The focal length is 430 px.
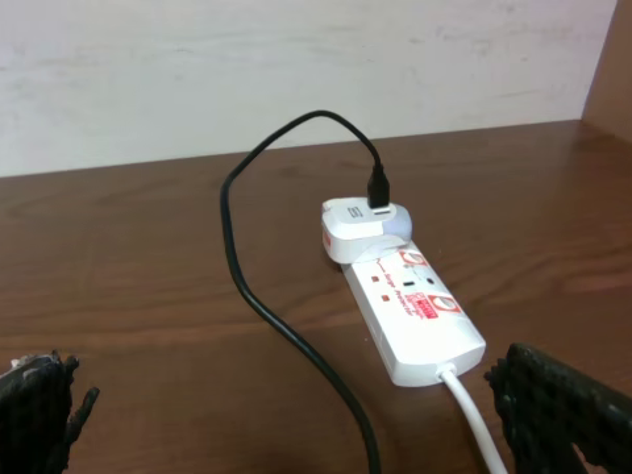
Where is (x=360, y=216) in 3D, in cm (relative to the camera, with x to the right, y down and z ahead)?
(3.4, -1.6, 34.1)

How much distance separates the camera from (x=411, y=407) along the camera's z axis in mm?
261

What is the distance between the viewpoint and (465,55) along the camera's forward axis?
0.601m

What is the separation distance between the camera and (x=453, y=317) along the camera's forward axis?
291 millimetres

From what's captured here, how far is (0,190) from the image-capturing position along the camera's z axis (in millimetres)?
508

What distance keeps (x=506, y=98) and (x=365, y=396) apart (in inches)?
21.48

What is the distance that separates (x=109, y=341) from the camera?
0.991 feet

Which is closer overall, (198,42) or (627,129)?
(198,42)

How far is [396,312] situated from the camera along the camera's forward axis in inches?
11.68

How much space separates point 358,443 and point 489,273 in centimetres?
19.4

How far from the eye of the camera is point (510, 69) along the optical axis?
24.63 inches

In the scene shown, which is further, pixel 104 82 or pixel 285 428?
pixel 104 82

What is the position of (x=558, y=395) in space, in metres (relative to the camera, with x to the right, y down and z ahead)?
(0.042, 0.027, 0.078)

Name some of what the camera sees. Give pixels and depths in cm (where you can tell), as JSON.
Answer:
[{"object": "socket", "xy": [416, 310], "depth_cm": 29.7}, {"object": "white adapter", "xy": [357, 231], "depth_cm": 33.4}, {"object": "cable", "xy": [244, 289]}]

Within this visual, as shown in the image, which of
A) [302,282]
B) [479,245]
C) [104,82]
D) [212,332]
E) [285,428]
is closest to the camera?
[285,428]

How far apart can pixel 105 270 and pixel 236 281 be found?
12.7 cm

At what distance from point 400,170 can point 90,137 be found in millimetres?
409

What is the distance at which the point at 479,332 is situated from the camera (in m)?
0.315
